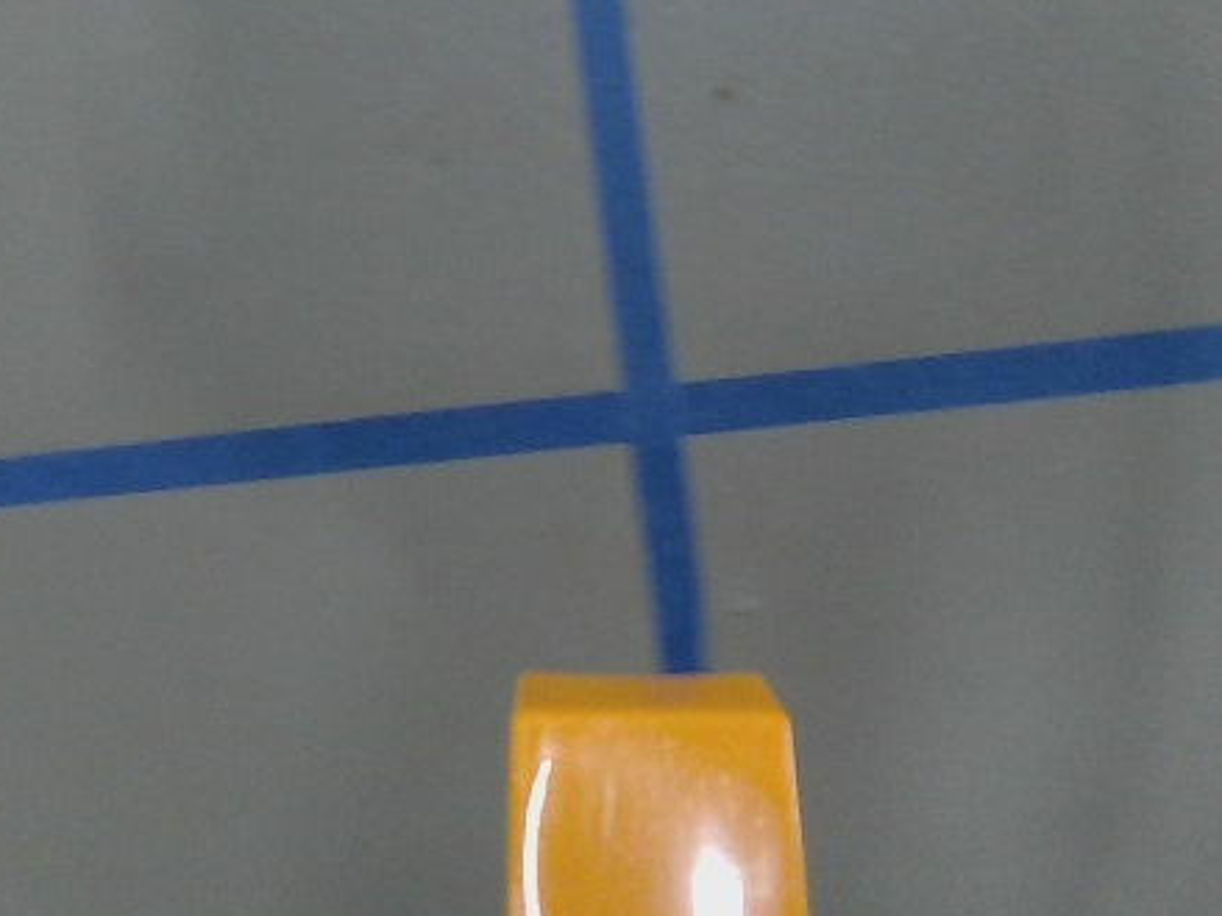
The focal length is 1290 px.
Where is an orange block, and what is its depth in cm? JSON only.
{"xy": [655, 797], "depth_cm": 13.7}
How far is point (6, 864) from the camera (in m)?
0.261
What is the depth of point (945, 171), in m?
0.233
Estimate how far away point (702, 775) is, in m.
0.137
